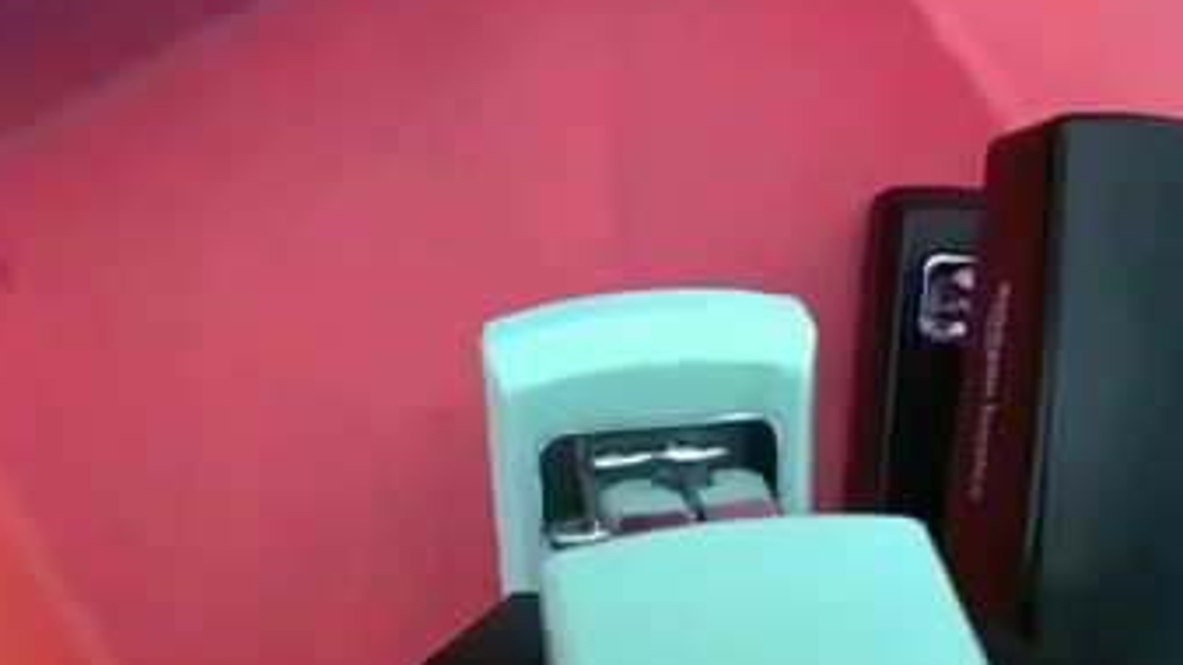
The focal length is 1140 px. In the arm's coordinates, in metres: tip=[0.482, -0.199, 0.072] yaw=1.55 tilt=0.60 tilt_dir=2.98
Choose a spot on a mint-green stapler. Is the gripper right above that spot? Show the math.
Mint-green stapler: pixel (680, 614)
Going straight down, the gripper lands at: (710, 621)
Error right in the picture ≈ -0.007 m
Error up in the picture ≈ -0.002 m
Picture right, in the arm's axes = (cos(yaw), sin(yaw)) = (cos(1.55), sin(1.55)) = (0.021, 1.000)
Picture up, in the arm's axes = (-sin(yaw), cos(yaw)) = (-1.000, 0.021)
Move = error right · picture right + error up · picture up = -0.007 · (0.021, 1.000) + (-0.002) · (-1.000, 0.021) = (0.002, -0.007) m
Target = tip + move = (0.482, -0.199) + (0.002, -0.007) = (0.484, -0.206) m
Length of the move = √(0.002² + (-0.007)²) = 0.007 m
Lined up (within 0.02 m)? 0.007 < 0.02, so yes
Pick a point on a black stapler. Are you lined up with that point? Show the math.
Black stapler: pixel (1121, 365)
Going straight down, the gripper lands at: (710, 621)
Error right in the picture ≈ 0.049 m
Error up in the picture ≈ 0.028 m
Picture right, in the arm's axes = (cos(yaw), sin(yaw)) = (cos(1.55), sin(1.55)) = (0.021, 1.000)
Picture up, in the arm's axes = (-sin(yaw), cos(yaw)) = (-1.000, 0.021)
Move = error right · picture right + error up · picture up = 0.049 · (0.021, 1.000) + 0.028 · (-1.000, 0.021) = (-0.027, 0.050) m
Target = tip + move = (0.482, -0.199) + (-0.027, 0.050) = (0.455, -0.149) m
Length of the move = √((-0.027)² + 0.050²) = 0.057 m
Lined up (within 0.02 m)? 0.057 ≥ 0.02, so no
